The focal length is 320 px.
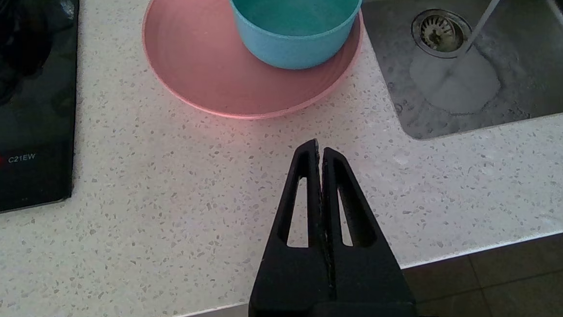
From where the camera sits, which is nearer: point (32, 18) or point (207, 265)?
point (207, 265)

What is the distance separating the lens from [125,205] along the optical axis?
266mm

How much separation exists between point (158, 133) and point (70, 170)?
0.081m

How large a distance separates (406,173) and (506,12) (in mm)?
224

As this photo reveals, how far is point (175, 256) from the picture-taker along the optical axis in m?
0.249

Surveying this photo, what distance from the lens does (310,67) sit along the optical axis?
0.295 meters

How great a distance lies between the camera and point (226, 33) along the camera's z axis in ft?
1.042

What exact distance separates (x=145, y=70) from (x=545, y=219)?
38.3 cm

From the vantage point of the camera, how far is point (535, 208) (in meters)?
0.255

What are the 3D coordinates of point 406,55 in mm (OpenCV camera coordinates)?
(126, -103, 315)

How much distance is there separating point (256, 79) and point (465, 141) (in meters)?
0.198

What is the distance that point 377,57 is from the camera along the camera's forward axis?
31.5 cm

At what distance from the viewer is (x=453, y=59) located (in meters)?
0.312

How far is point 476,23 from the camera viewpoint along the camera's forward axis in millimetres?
328

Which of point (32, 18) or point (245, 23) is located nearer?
point (245, 23)

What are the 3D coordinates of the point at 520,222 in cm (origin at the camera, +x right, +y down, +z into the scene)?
(19.7, 5.3, 25.1)

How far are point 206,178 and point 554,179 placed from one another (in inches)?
11.80

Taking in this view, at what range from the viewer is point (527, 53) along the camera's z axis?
1.027 feet

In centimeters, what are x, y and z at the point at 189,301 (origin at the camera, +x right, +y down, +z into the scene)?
(-6.9, 10.8, 23.7)
